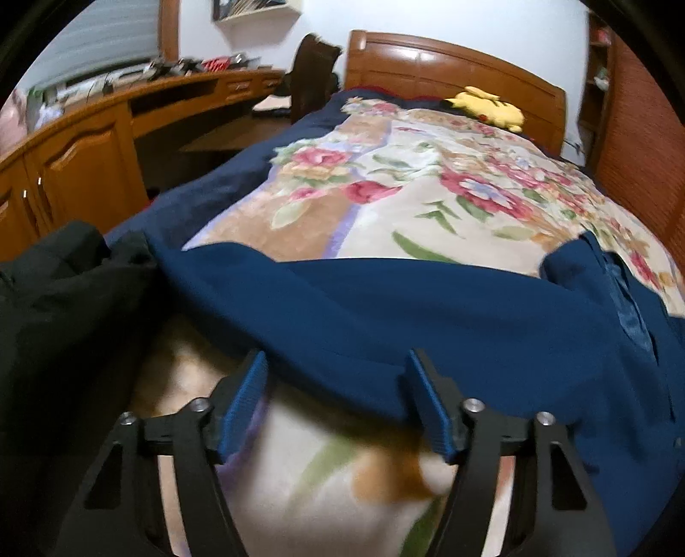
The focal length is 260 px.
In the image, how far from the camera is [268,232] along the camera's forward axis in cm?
25.2

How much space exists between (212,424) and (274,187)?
0.323 meters

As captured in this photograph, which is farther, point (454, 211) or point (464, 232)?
point (454, 211)

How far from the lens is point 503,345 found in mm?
135

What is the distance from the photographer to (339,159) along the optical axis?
0.442 metres

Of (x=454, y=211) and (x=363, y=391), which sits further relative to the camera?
(x=454, y=211)

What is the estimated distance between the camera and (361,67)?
1.085 m

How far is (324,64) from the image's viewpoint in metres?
0.794

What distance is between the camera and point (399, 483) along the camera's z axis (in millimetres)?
106

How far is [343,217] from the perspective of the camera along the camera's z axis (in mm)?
278

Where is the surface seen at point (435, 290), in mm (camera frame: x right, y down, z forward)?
(67, 2, 172)

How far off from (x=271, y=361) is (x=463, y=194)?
0.367 meters

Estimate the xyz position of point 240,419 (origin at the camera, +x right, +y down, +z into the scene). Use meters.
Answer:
(-0.032, 0.043, 0.076)

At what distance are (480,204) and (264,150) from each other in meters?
0.405

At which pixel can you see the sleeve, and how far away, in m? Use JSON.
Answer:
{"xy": [343, 309], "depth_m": 0.152}

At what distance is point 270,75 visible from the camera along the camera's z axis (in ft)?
3.624

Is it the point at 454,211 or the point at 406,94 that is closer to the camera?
the point at 454,211

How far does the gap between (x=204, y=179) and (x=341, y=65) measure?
136.2 cm
